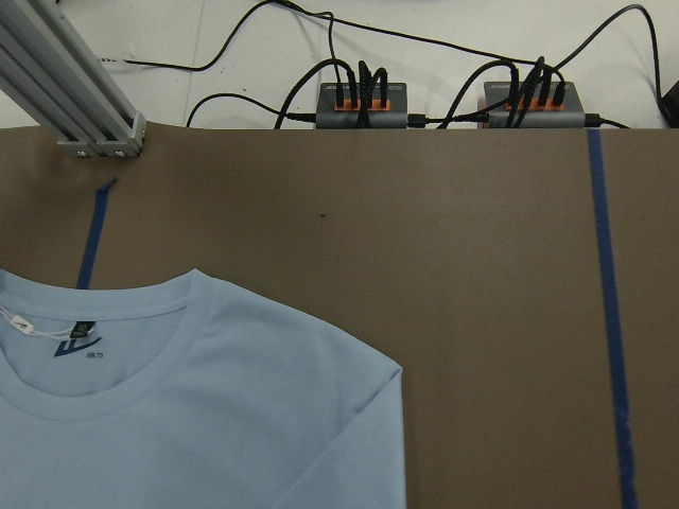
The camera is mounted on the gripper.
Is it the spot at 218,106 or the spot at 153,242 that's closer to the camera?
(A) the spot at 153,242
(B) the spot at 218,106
(A) the spot at 153,242

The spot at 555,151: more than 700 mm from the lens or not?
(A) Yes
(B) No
(B) No

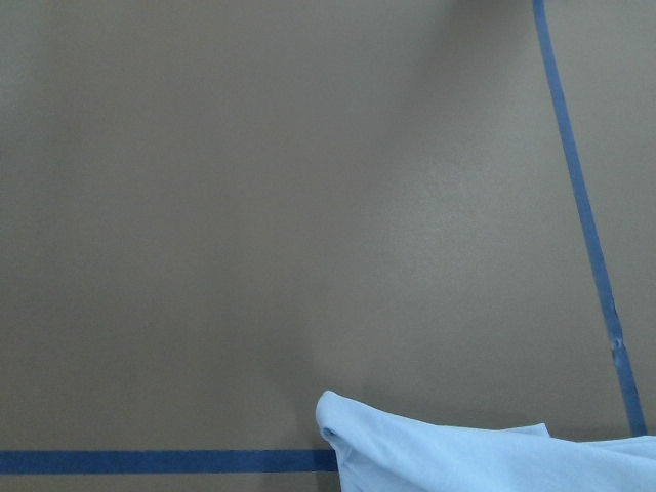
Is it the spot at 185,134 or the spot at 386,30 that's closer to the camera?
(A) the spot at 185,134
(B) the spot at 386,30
(A) the spot at 185,134

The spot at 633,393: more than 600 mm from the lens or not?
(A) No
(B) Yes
(A) No

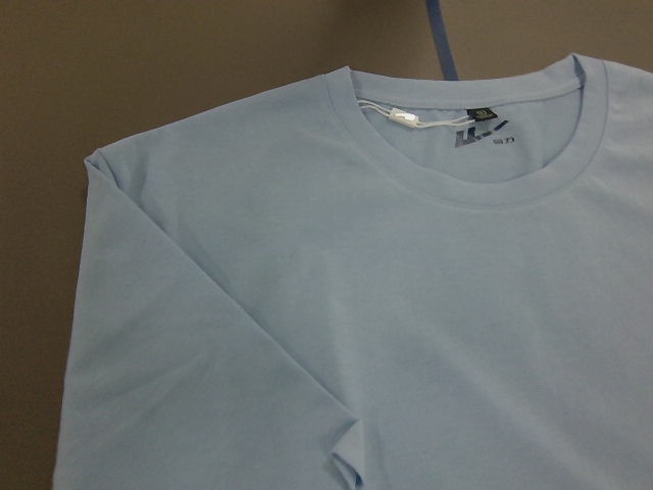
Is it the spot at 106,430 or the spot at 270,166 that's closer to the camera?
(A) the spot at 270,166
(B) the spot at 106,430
(B) the spot at 106,430

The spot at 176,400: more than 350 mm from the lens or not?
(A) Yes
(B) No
(B) No

